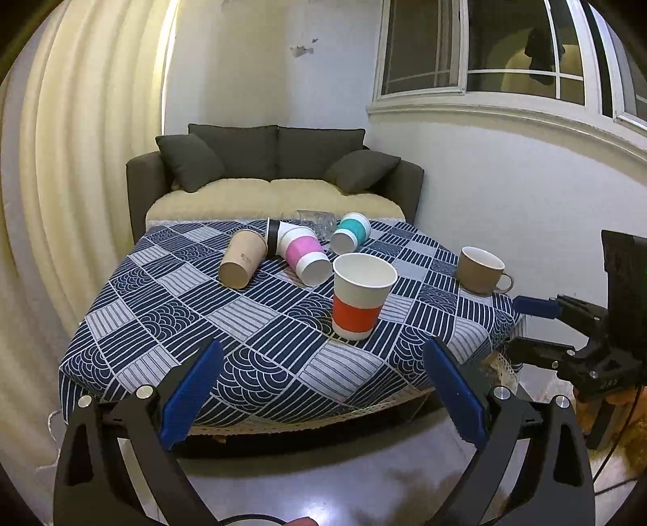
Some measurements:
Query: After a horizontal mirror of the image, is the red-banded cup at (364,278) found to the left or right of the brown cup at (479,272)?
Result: right
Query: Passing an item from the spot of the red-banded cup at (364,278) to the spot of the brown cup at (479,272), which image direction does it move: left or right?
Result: right
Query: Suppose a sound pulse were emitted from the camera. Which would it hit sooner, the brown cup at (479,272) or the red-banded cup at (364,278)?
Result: the red-banded cup
